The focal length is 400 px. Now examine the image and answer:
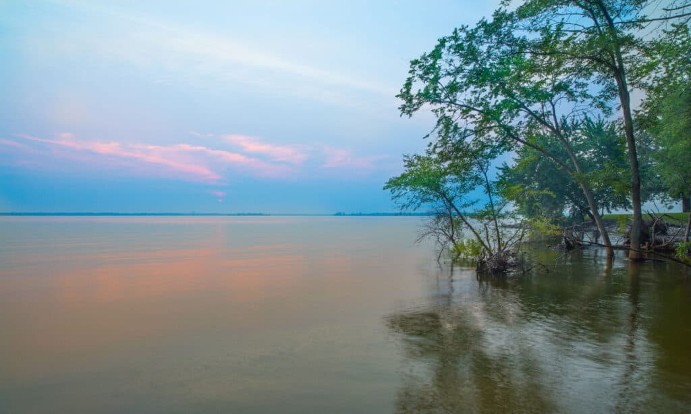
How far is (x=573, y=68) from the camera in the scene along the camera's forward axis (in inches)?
816

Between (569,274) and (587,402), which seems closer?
(587,402)

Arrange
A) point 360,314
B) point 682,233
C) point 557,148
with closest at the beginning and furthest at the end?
point 360,314 → point 682,233 → point 557,148

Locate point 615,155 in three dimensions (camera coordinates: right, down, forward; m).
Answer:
(27.65, -5.29, 41.50)

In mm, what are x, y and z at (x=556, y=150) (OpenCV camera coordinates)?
(22197, -6002, 42594)

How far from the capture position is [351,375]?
7.09 meters

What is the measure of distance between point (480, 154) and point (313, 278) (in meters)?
10.1

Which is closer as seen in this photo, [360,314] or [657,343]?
[657,343]

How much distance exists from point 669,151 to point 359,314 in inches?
1042

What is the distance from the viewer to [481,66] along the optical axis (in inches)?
814

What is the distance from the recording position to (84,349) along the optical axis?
8750 mm

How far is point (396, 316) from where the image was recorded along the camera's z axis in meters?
11.5

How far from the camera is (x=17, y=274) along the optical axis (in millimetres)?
19969

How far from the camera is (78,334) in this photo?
9.91 meters

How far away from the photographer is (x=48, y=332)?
10.2 m

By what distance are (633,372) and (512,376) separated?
2.07 metres

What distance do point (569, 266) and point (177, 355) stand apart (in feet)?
67.0

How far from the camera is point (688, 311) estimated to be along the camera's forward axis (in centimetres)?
1108

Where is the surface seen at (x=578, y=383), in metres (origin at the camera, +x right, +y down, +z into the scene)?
(3.68, 2.79, 6.39)

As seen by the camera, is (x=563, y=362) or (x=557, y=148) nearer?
(x=563, y=362)

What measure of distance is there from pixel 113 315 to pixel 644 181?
48.4m

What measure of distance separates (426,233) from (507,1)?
12241 millimetres

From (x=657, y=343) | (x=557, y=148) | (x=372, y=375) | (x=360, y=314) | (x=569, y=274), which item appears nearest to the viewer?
(x=372, y=375)
